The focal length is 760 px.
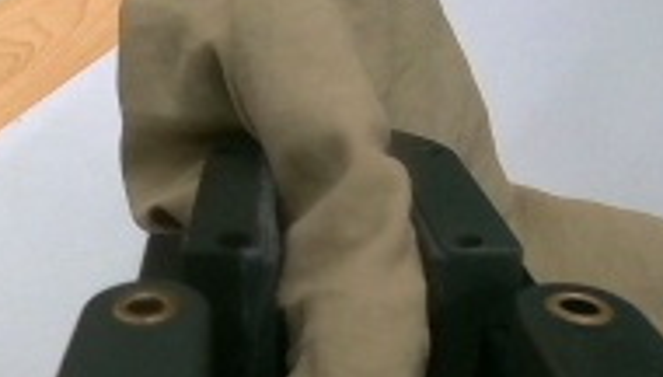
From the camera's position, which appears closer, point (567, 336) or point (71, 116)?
point (567, 336)

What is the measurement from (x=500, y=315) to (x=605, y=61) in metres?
0.408

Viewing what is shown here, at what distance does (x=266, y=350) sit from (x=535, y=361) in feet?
0.104

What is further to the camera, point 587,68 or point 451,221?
point 587,68

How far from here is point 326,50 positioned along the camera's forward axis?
4.30 inches

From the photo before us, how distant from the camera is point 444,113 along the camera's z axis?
156 mm

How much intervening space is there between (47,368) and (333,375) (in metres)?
0.241

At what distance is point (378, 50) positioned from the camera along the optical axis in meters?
0.130

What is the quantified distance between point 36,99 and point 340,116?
0.351 metres

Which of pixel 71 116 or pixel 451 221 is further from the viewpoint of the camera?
pixel 71 116

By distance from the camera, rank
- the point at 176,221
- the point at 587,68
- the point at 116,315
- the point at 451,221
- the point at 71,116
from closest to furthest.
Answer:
1. the point at 116,315
2. the point at 451,221
3. the point at 176,221
4. the point at 71,116
5. the point at 587,68

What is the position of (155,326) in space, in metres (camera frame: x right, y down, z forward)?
(-0.018, 0.014, 0.074)

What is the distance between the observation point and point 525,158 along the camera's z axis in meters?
0.405

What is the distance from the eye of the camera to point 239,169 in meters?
0.108

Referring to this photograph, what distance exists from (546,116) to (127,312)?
379mm

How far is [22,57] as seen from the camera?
43.0 centimetres

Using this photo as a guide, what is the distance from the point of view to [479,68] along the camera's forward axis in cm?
44.7

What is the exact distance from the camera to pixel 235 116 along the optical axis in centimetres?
12.0

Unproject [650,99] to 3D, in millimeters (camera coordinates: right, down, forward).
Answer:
(178, -49, 449)

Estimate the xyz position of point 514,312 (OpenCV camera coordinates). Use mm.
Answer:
(19, 13, 82)

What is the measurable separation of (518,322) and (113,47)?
37.1 centimetres

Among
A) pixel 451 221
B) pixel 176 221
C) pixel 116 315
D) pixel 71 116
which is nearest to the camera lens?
pixel 116 315

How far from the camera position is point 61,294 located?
0.313 meters
